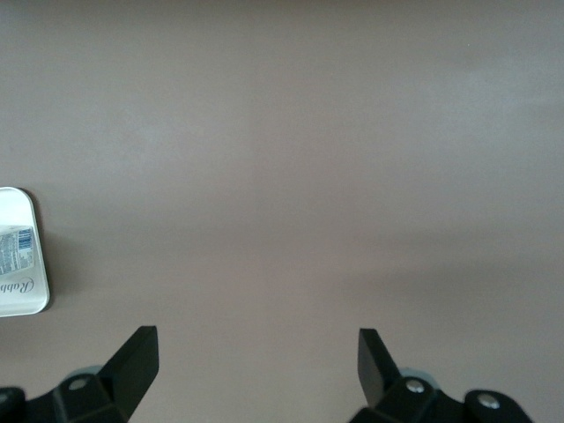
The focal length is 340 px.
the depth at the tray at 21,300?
Depth: 22.9 in.
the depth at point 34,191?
Depth: 22.4 in.
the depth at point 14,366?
Depth: 23.9 in.
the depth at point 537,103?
Depth: 21.4 in.
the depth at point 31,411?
Depth: 4.0 in.
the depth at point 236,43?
Depth: 21.1 in.
